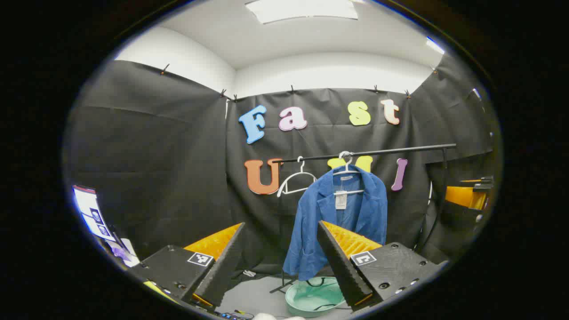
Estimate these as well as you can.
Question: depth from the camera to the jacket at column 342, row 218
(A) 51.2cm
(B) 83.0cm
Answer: (A)

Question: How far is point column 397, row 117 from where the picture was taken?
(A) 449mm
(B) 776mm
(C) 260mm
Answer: (B)

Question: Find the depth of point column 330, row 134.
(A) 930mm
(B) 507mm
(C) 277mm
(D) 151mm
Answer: (A)

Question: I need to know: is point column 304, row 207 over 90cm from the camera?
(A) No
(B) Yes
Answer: (A)

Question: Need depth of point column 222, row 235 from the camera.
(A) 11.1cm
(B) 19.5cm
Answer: (A)

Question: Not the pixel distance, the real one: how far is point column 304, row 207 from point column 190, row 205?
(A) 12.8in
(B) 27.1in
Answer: (B)

